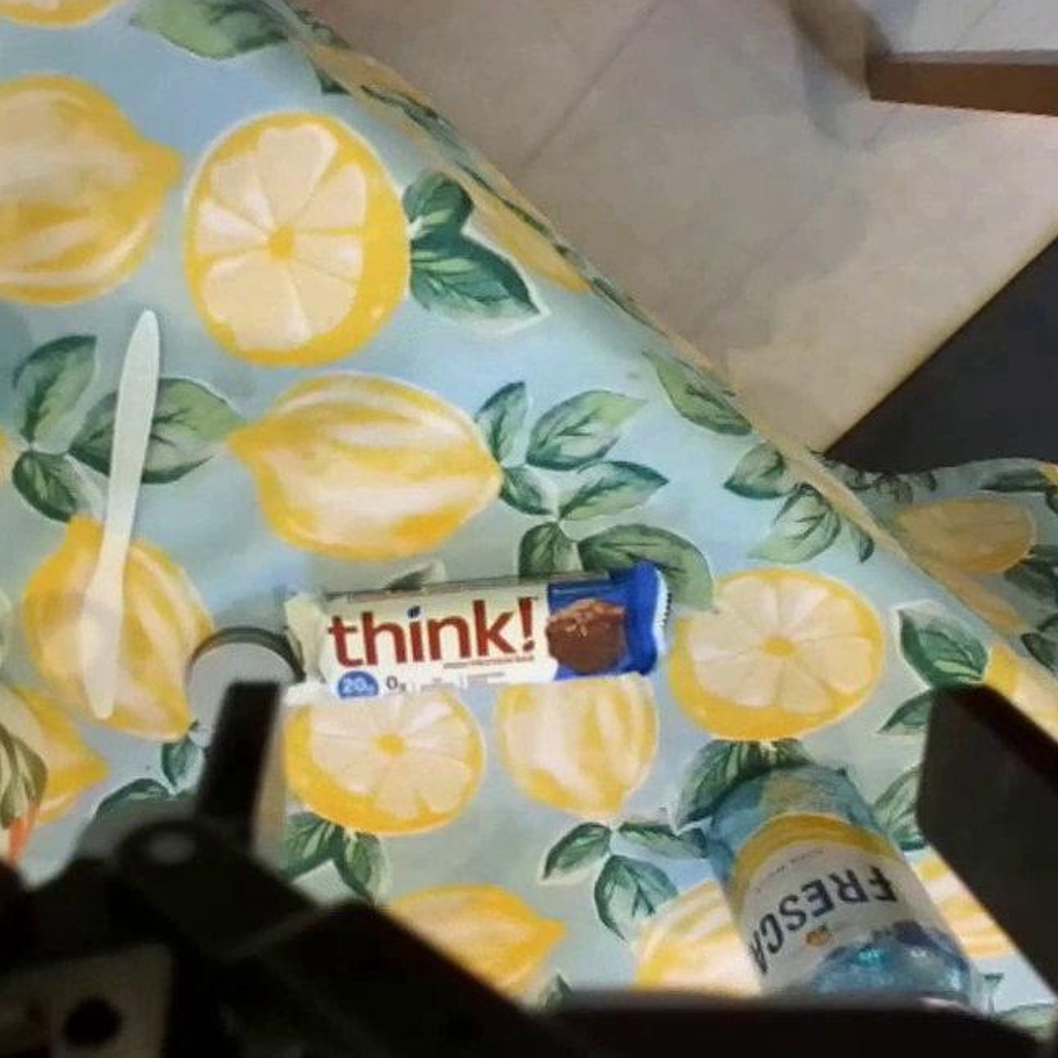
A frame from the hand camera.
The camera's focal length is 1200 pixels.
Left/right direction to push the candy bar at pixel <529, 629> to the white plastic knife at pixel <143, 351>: left.
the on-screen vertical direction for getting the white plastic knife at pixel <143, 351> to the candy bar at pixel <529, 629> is down
